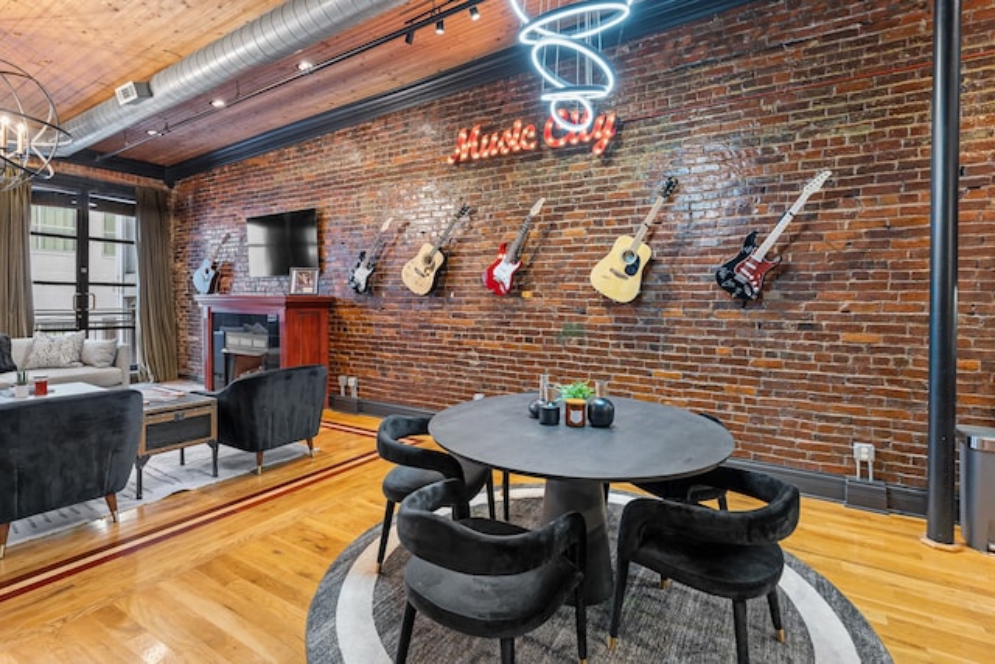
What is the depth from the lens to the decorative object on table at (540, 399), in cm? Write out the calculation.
Edge pixels: (548, 374), (532, 418)
Real size across the line of sight: about 20.7 cm
Size in pixels = sqrt((548 - 532)^2 + (418 - 374)^2) = 47 px
Focal length: about 510 px
Depth = focal length * real size / size in pixels = 510 * 20.7 / 47 = 224.6 cm
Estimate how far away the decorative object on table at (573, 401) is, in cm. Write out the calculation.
Edge pixels: (576, 381), (576, 427)
Real size across the line of sight: about 18.7 cm
Size in pixels = 427 - 381 = 46 px
Depth = focal length * real size / size in pixels = 510 * 18.7 / 46 = 207.3 cm
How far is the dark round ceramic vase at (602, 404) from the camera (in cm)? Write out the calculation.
Edge pixels: (601, 380), (601, 428)
Real size across the line of sight: about 19.6 cm
Size in pixels = 428 - 380 = 48 px
Depth = focal length * real size / size in pixels = 510 * 19.6 / 48 = 208.2 cm
